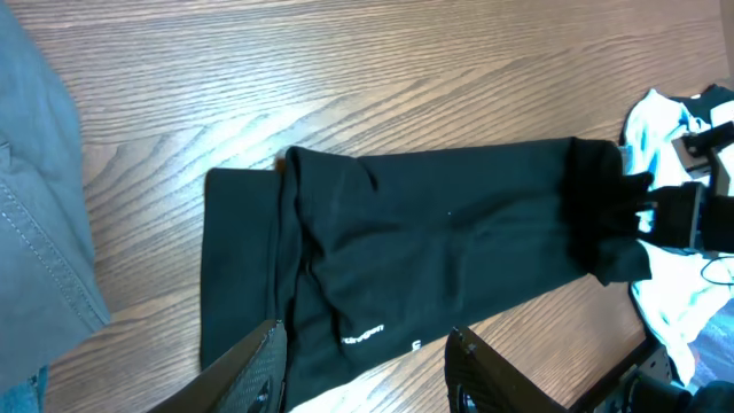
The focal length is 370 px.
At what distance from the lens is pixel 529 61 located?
49.2 centimetres

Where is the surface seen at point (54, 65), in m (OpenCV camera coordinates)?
(-0.227, -0.103, 0.267)

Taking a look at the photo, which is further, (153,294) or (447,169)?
(447,169)

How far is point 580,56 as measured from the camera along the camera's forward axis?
54.1cm

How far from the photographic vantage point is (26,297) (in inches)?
7.82

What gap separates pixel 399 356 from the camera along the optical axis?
0.386m

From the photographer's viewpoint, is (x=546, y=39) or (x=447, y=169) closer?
(x=447, y=169)

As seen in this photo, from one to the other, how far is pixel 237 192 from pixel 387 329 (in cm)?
18.6

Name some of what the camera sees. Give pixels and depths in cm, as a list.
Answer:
- denim (34, 207): 19.8 cm
- black shirt (424, 242): 38.7 cm

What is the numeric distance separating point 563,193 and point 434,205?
0.673 ft

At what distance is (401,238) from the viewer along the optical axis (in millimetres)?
373

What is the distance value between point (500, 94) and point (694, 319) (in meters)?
0.556

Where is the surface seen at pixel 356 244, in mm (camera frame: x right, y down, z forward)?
(-11, 34, 344)

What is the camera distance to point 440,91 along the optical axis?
426mm

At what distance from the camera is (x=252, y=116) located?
0.331 metres

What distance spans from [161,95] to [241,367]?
0.298 meters

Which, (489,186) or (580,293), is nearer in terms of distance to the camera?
(489,186)

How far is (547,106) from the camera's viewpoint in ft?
1.666
